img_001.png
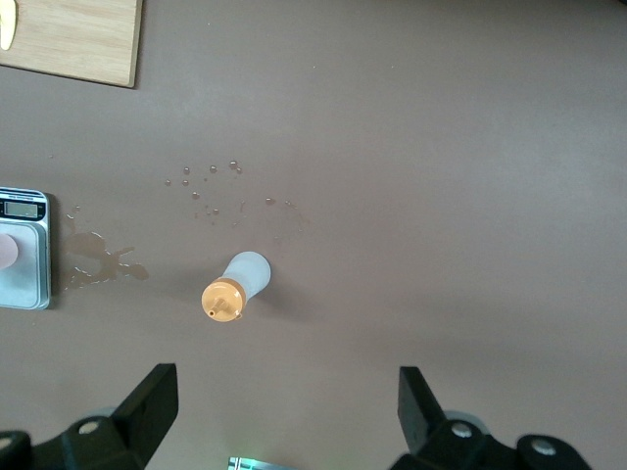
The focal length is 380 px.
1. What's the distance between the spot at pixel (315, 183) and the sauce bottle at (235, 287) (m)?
0.220
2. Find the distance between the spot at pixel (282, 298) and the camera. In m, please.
0.643
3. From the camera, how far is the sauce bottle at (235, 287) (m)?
0.485
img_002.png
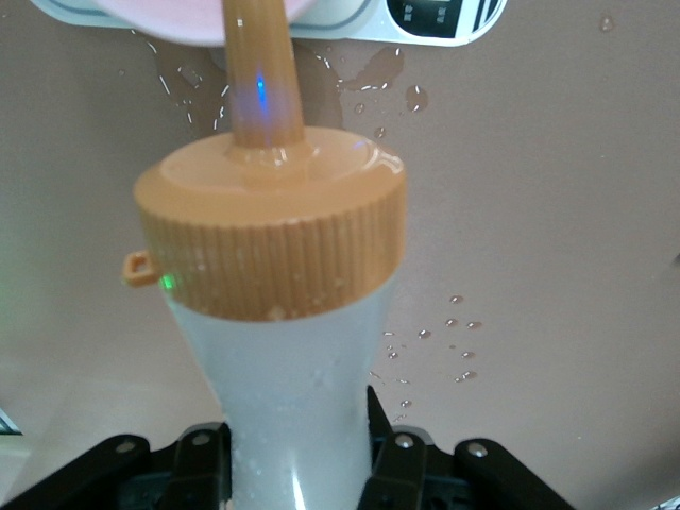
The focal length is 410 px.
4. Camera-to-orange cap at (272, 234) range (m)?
0.116
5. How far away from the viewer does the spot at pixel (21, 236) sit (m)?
0.307
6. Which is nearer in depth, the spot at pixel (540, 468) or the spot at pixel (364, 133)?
spot at pixel (364, 133)
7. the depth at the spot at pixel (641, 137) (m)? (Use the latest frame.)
0.235
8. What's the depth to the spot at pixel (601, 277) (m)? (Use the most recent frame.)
0.310
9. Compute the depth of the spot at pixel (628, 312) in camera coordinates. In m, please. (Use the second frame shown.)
0.335
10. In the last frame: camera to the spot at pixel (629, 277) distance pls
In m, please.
0.309
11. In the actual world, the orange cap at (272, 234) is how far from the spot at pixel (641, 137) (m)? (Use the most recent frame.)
0.234
